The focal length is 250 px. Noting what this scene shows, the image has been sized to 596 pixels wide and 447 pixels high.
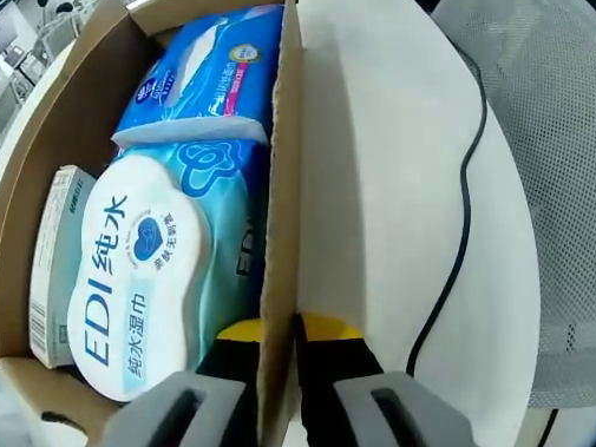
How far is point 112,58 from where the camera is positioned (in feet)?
0.405

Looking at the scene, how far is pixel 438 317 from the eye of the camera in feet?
0.371

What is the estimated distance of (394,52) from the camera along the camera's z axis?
17.8cm

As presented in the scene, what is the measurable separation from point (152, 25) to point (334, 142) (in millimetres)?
194

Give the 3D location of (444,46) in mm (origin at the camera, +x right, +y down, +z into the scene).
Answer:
(160, -183, 181)

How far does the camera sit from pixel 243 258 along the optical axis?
95 millimetres

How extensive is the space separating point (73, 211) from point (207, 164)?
0.277 feet

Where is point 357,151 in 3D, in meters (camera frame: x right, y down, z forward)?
(0.037, -0.044, 0.148)

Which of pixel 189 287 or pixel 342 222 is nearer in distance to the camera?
pixel 189 287

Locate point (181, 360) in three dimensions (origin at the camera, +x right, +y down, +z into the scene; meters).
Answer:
(-0.037, 0.045, 0.066)

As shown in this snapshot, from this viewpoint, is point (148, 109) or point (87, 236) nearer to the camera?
point (87, 236)

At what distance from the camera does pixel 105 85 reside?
4.94 inches

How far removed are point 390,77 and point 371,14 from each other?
130 millimetres

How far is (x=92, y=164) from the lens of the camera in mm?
127

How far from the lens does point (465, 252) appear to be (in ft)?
0.399

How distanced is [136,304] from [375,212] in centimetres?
12.4

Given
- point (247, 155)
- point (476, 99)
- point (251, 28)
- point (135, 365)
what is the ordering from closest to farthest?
point (135, 365) → point (247, 155) → point (251, 28) → point (476, 99)

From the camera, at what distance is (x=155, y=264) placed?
75 millimetres

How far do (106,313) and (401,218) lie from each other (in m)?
0.150

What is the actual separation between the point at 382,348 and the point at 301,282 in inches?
2.22

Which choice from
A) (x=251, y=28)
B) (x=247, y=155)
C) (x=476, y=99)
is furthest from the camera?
(x=476, y=99)

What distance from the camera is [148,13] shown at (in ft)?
0.415
